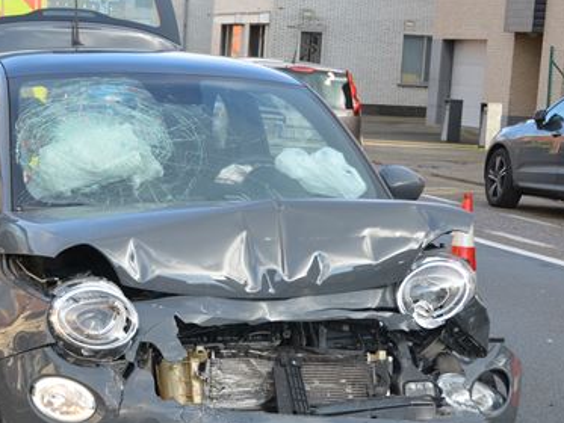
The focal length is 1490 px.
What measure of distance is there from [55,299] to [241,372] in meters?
0.65

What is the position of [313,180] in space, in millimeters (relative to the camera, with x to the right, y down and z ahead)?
(122, -119, 5789)

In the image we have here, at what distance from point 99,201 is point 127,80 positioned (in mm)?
822

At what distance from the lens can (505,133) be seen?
1919cm

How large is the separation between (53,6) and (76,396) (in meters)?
8.04

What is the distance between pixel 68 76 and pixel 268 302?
5.51 feet

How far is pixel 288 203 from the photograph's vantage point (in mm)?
4959

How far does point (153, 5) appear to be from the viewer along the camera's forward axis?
12043 millimetres

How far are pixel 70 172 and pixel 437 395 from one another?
63.2 inches

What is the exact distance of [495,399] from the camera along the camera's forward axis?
4.93m

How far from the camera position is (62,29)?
10.9 metres

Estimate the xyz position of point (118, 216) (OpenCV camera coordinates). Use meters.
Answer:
(-0.53, 0.02, 4.85)

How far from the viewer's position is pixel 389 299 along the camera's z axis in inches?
194

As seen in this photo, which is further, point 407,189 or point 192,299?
point 407,189

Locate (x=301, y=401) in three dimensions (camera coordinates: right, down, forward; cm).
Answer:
(6, 59, 464)

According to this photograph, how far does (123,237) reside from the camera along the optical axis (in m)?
4.65

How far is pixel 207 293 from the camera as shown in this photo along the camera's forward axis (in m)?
4.69

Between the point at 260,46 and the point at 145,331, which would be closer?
the point at 145,331

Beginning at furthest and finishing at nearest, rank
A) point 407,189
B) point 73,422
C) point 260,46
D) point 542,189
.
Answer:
point 260,46 → point 542,189 → point 407,189 → point 73,422

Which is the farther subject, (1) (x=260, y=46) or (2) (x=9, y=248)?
(1) (x=260, y=46)

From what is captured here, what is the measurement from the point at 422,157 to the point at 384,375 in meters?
24.9

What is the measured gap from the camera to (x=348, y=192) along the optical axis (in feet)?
19.0

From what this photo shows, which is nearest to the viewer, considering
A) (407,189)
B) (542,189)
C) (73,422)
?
(73,422)
